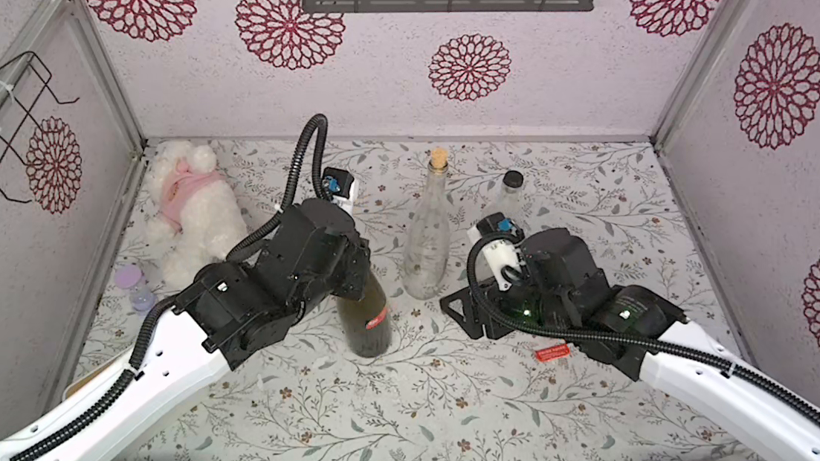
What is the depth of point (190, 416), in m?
0.858
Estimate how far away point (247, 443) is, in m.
0.833
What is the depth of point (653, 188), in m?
1.154
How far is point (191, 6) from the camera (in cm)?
102.6
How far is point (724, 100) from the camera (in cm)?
107.8
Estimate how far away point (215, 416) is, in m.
0.859
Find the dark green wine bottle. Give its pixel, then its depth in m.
(366, 323), 0.808 m
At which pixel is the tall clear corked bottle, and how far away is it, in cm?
(421, 277), 102.2 cm
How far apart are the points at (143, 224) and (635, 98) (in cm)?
105.6
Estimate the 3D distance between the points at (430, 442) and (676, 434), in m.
0.375
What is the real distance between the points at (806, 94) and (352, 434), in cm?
88.6
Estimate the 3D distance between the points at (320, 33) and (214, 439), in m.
0.741
